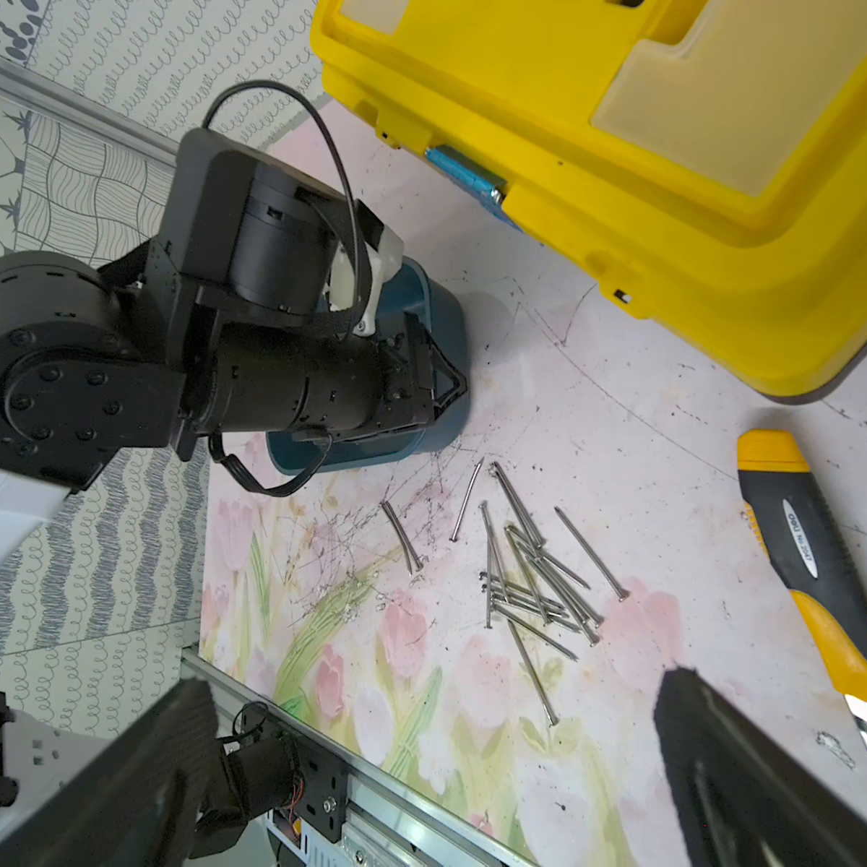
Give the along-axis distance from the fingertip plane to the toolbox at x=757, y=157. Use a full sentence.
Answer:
Ignoring sideways offset, the toolbox at x=757, y=157 is ahead of the fingertips along the approach axis by 9.8 centimeters.
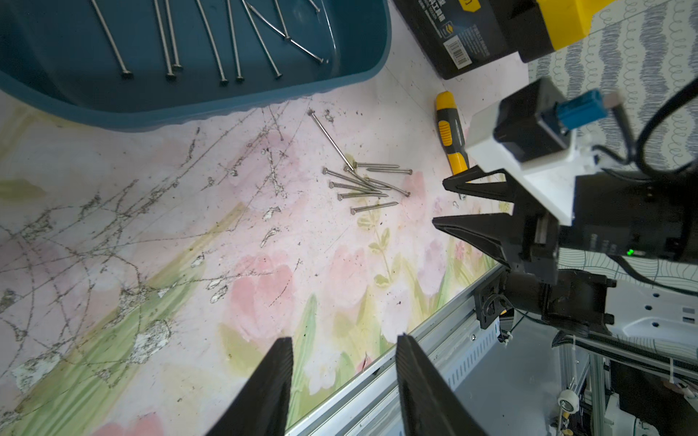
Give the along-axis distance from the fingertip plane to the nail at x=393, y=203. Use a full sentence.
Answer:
Ignoring sideways offset, the nail at x=393, y=203 is ahead of the fingertips along the approach axis by 21.6 centimeters.
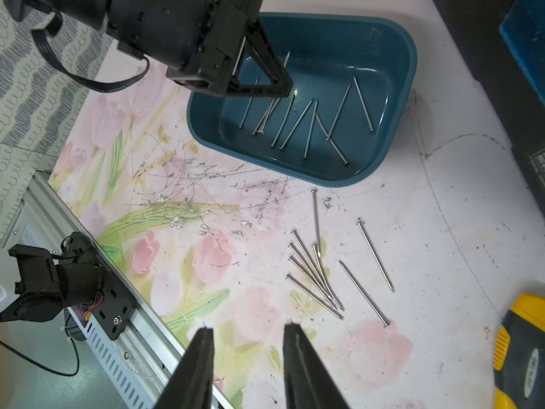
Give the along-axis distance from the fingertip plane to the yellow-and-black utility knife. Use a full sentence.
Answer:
Ignoring sideways offset, the yellow-and-black utility knife is ahead of the fingertips along the approach axis by 8.2 centimeters.
